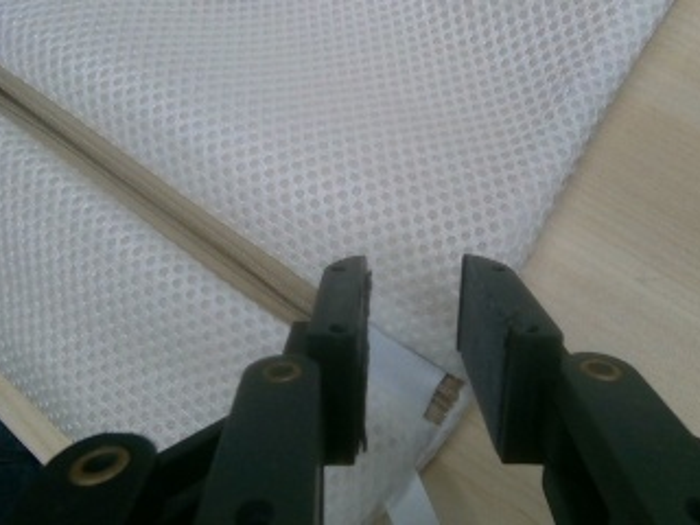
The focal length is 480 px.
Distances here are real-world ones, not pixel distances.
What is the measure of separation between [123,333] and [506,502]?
0.109m

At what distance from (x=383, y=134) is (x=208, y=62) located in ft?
0.218

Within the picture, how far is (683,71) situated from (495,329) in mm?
120

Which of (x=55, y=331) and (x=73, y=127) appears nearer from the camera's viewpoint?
(x=55, y=331)

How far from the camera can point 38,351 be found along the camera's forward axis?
0.441 ft

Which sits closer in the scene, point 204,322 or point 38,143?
point 204,322

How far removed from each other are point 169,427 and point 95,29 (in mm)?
140

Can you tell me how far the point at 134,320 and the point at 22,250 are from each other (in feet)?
0.149

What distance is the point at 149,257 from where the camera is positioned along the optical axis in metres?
0.131

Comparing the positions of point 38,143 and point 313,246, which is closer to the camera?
point 313,246

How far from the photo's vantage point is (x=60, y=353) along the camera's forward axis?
13.1 cm

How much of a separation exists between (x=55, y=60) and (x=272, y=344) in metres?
0.130

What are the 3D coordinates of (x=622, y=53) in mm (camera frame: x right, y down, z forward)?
(80, -62, 135)

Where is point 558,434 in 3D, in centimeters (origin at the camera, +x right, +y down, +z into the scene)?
(3.0, 2.5, 6.6)

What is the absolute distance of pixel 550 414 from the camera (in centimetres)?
6.9

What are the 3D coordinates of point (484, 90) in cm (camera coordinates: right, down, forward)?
(4.2, -5.3, 14.5)

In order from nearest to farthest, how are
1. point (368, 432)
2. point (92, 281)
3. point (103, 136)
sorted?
1. point (368, 432)
2. point (92, 281)
3. point (103, 136)

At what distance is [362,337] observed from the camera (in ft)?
0.261

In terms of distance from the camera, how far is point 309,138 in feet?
0.484

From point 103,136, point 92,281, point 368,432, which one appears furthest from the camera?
point 103,136

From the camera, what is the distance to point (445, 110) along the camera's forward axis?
14.6 cm

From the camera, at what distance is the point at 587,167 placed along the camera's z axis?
0.136 metres

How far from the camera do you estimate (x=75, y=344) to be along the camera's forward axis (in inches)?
5.13
